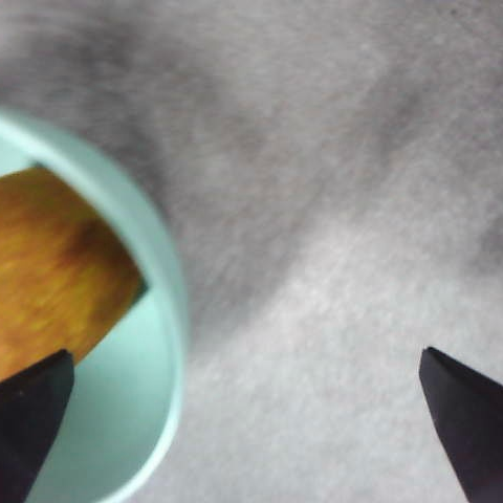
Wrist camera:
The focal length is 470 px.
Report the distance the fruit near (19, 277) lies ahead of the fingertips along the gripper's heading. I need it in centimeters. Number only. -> 0.7
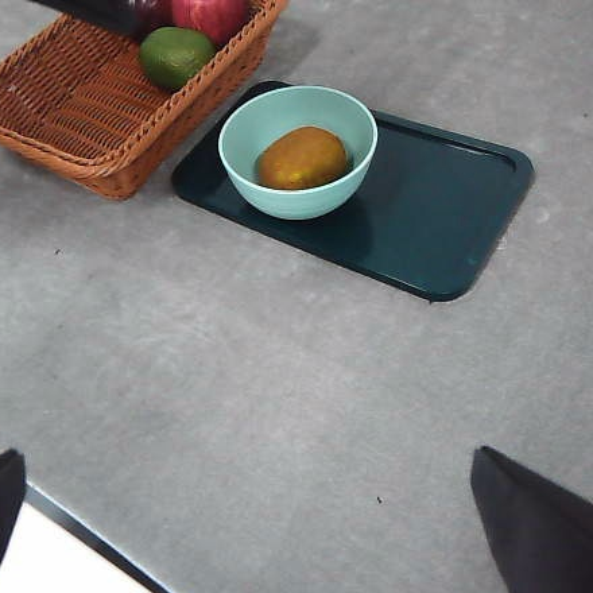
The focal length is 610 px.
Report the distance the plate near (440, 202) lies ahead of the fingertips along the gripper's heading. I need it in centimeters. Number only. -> 37.5
